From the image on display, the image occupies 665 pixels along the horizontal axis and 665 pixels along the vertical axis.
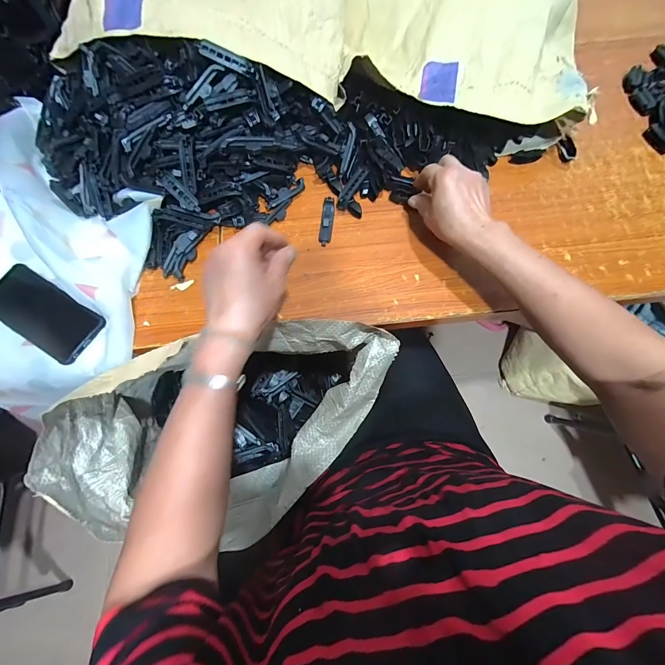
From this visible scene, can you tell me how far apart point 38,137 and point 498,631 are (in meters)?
0.792

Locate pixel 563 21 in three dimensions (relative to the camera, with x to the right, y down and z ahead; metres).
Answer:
(0.369, -0.497, 0.495)

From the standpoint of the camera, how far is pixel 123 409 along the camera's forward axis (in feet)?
1.573

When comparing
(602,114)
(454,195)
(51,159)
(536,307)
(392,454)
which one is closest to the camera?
(536,307)

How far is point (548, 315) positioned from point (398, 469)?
0.238 metres

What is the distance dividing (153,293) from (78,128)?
0.879 ft

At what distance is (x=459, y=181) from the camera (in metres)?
0.365

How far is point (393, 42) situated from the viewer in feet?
1.640

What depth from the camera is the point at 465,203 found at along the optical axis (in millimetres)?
362

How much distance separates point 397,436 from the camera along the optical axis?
461 millimetres

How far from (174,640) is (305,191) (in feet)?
1.671

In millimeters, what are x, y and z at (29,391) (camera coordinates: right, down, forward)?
(-423, 82, 433)

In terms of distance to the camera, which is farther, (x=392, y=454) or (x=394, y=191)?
(x=394, y=191)

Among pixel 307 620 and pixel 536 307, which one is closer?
pixel 307 620

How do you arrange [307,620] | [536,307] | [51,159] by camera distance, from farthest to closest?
1. [51,159]
2. [536,307]
3. [307,620]

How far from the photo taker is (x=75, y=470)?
0.387 meters

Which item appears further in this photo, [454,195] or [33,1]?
[33,1]

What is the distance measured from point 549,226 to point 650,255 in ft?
0.446

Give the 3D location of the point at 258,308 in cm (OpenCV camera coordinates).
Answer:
(-6.8, -2.2, 28.5)

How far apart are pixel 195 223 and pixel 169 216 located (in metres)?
0.034

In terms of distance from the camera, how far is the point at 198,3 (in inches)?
15.39

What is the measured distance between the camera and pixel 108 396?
0.449 m

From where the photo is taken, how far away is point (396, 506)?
0.284 meters
